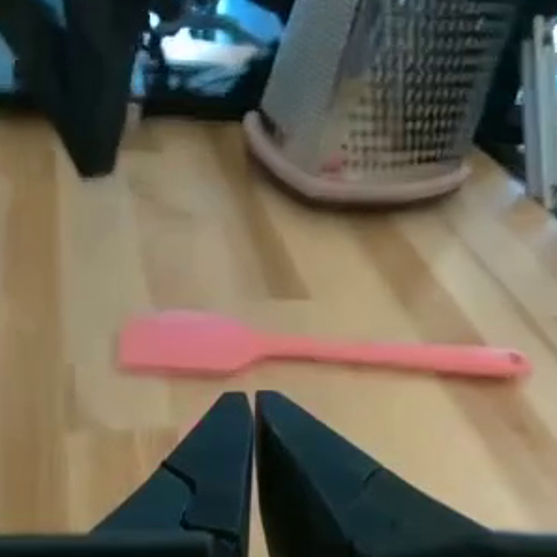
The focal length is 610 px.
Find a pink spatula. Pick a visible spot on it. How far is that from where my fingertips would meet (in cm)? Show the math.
Where the fingertips would meet: at (255, 420), depth ≈ 11.0 cm
Pink spatula: at (192, 344), depth ≈ 28.7 cm
Ahead = object depth - fingertip depth = 28.7 - 11.0 = 17.7 cm
Right of the fingertips ≈ -1.3 cm
Down from the fingertips ≈ -0.5 cm
Straight-line distance = sqrt(ahead^2 + right^2 + down^2) = sqrt(17.7^2 + (-1.3)^2 + (-0.5)^2) = 17.8 cm
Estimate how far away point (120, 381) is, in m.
0.264
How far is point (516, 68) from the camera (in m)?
0.491
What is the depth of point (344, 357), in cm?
29.7
